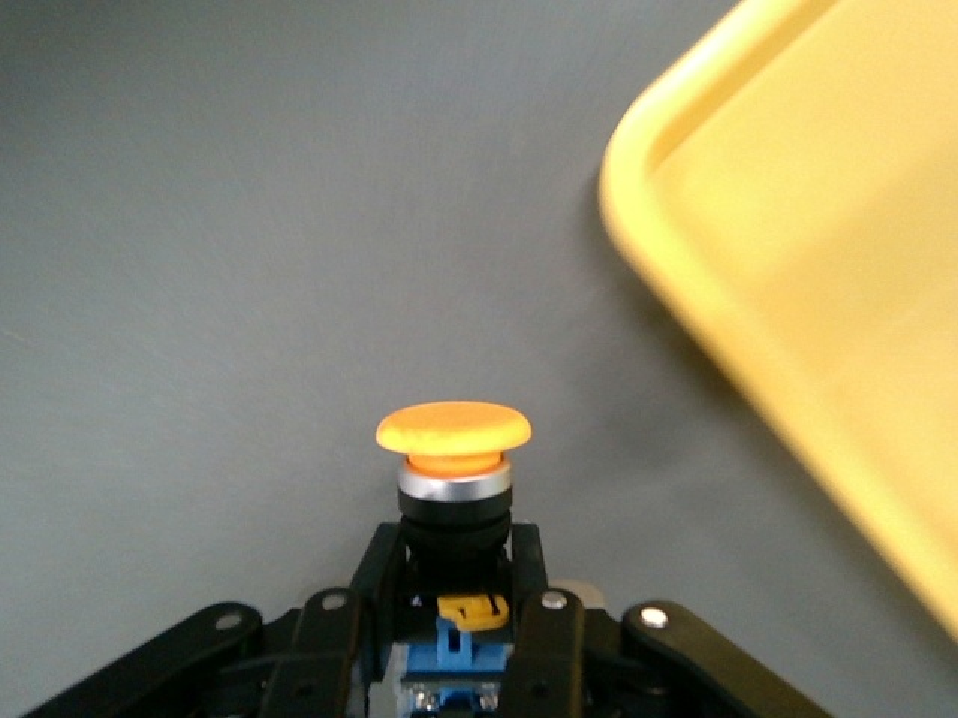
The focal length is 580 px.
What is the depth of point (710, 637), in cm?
10.4
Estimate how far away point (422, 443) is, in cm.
13.8
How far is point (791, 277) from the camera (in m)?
0.24
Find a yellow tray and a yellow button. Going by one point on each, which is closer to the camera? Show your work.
Yellow tray: pixel (780, 183), depth ≈ 23.7 cm
Yellow button: pixel (451, 440), depth ≈ 13.8 cm
Comparison: 13.8 < 23.7
Closer to the camera: yellow button
